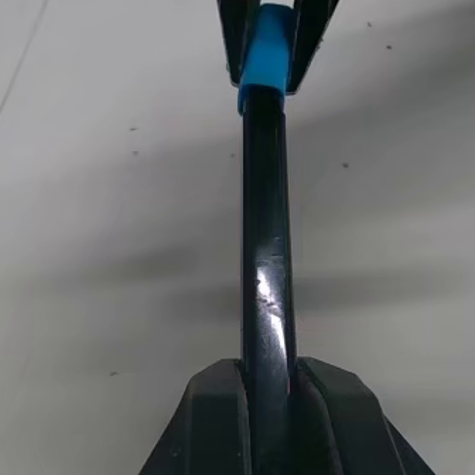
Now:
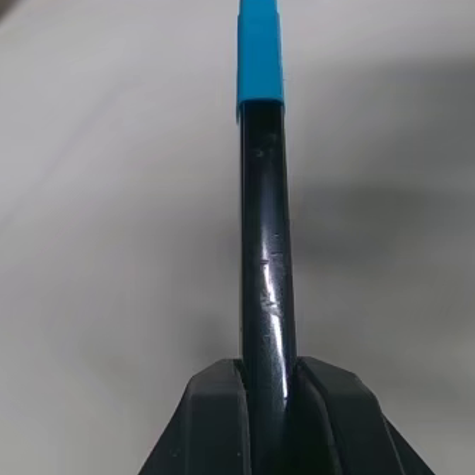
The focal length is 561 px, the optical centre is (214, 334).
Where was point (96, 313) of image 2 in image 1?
out of view
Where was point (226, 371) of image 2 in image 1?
on the gripper
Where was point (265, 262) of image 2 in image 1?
moved
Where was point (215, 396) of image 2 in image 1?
on the gripper
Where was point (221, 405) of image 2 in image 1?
on the gripper
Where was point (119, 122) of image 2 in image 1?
out of view
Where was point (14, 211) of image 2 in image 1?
out of view
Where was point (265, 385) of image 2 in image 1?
on the gripper
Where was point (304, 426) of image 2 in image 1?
on the gripper
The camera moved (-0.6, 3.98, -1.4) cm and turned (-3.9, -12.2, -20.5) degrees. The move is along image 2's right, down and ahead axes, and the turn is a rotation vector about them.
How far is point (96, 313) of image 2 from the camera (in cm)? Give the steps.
Match in image 1: out of view, so can't triangulate
Depth ≈ 20.9 cm
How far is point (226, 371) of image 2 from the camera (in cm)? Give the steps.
Match in image 1: it moves with the camera, so can't triangulate
Depth ≈ 9.2 cm
